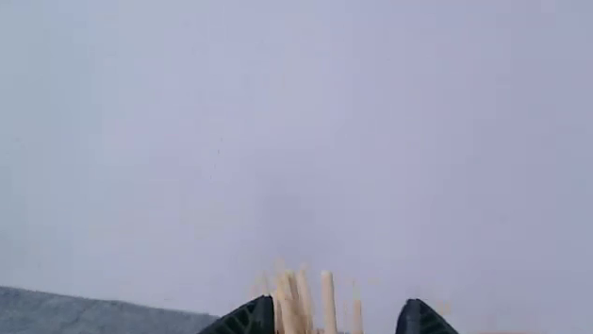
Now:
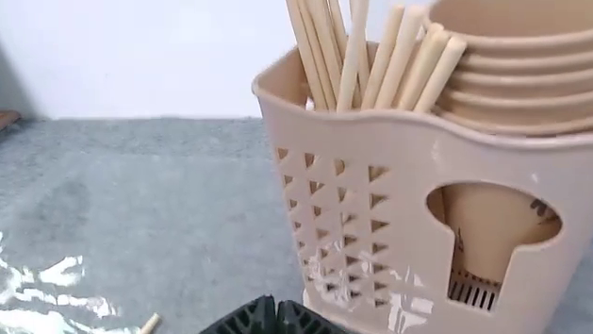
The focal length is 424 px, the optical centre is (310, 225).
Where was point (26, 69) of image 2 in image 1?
out of view
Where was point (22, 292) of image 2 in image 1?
out of view
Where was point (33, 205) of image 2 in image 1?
out of view
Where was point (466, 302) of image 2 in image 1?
out of view
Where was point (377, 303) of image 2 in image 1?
out of view
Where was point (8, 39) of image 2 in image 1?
out of view
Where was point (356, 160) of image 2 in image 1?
out of view
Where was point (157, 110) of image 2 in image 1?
[110, 292]
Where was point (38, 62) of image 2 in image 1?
out of view
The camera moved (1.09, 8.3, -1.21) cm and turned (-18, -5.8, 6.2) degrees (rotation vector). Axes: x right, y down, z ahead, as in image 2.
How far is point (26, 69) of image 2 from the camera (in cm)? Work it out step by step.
In image 1: out of view, so can't triangulate
Depth ≈ 54.2 cm
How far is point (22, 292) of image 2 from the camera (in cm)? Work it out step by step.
In image 1: out of view, so can't triangulate
Depth ≈ 33.7 cm
